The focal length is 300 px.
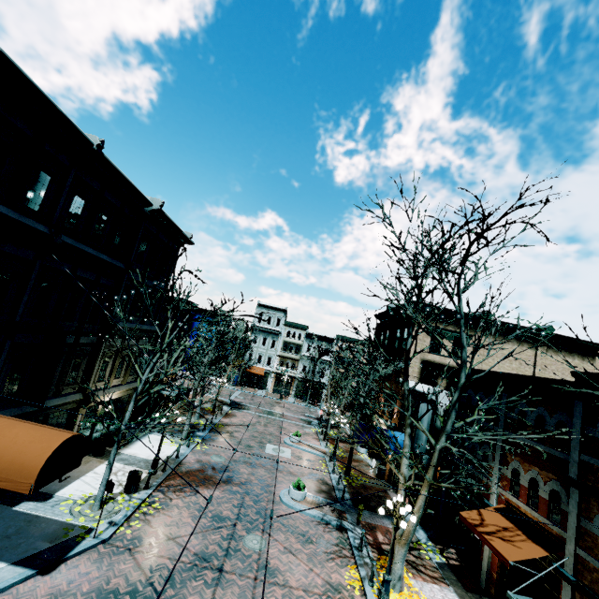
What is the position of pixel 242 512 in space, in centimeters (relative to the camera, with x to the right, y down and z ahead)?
(-280, 1053, 1480)

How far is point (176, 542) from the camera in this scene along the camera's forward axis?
11.8 metres

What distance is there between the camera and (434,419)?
18375mm

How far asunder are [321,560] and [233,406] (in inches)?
928

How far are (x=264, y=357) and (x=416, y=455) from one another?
3432 centimetres

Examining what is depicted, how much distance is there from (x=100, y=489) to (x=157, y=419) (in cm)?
321

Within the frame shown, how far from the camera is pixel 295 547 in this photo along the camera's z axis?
13148mm

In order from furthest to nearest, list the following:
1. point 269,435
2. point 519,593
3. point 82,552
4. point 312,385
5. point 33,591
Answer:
point 312,385 → point 269,435 → point 519,593 → point 82,552 → point 33,591

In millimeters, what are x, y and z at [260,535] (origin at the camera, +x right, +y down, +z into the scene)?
(-1731, 10529, 13344)

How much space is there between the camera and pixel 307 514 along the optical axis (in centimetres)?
1585

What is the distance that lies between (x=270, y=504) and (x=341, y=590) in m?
5.68

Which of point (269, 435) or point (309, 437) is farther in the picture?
point (309, 437)

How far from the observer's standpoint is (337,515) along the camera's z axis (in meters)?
16.3

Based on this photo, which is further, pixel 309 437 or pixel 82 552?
pixel 309 437

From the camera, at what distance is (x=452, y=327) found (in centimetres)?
2434

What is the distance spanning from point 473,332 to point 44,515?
27.6 meters

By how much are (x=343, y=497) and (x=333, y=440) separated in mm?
12610

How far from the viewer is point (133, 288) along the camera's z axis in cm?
1720

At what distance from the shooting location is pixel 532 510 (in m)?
11.8

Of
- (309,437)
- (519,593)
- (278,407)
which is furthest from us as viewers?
(278,407)

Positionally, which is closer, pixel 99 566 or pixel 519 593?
pixel 99 566

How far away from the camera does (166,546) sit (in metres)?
11.5

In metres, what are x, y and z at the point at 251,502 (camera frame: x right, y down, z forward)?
(-2.56, 10.75, 15.89)
